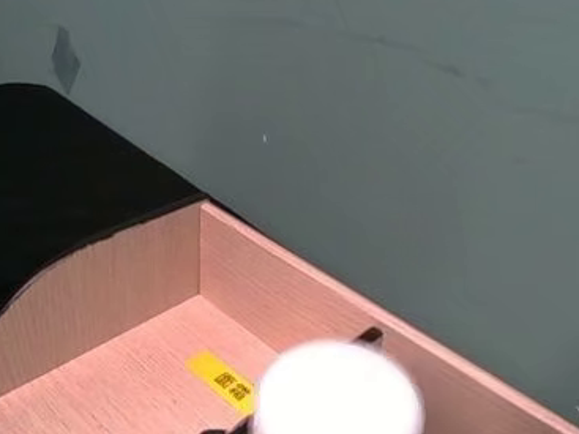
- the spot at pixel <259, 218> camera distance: 54.1 centimeters
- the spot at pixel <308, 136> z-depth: 46.6 centimeters
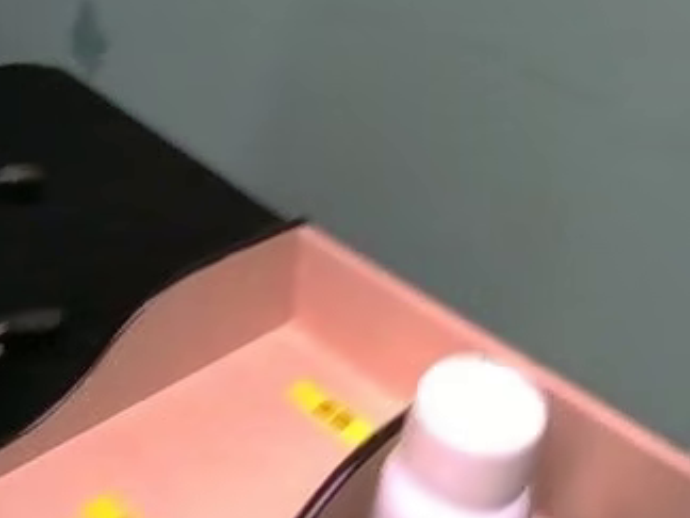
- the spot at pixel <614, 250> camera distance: 45.9 centimeters
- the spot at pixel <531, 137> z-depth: 47.5 centimeters
